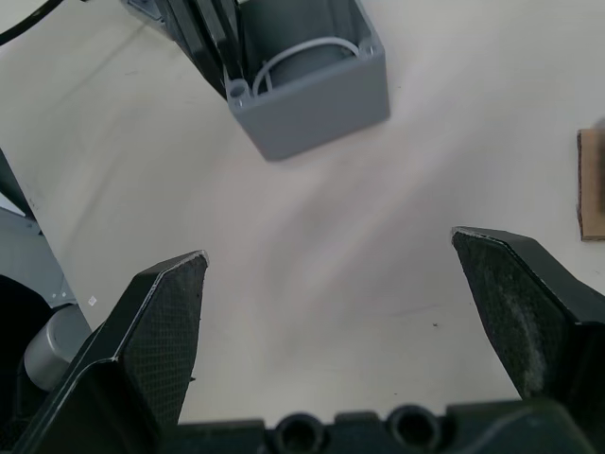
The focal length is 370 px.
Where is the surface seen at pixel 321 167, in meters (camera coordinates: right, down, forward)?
(0.010, -0.030, 0.195)

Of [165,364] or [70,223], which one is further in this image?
[70,223]

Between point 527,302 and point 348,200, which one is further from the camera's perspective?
point 348,200

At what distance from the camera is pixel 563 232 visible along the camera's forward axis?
15.1 cm

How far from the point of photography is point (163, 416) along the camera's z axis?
6.8 cm

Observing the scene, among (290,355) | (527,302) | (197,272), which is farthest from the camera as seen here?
(290,355)

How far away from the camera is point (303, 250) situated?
7.04 inches

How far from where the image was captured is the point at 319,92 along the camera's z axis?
0.16 m

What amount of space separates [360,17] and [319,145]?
0.201ft

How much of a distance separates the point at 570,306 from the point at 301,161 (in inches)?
6.04

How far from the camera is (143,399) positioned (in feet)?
0.21

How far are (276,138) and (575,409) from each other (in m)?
0.15

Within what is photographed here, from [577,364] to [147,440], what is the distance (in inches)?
2.91

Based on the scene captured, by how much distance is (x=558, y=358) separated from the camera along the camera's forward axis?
0.06 meters

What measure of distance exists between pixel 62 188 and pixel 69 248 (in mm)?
46

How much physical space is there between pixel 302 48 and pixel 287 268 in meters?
0.12

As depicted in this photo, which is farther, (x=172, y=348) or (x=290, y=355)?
(x=290, y=355)

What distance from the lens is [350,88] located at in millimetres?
163

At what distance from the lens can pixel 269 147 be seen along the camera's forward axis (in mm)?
186

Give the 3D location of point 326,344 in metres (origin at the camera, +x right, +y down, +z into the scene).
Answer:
(0.010, 0.051, 0.158)

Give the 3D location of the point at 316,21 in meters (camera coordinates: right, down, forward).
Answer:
(0.007, -0.105, 0.191)

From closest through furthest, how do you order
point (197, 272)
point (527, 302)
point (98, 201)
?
point (527, 302) < point (197, 272) < point (98, 201)

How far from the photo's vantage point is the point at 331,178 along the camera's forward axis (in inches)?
7.53
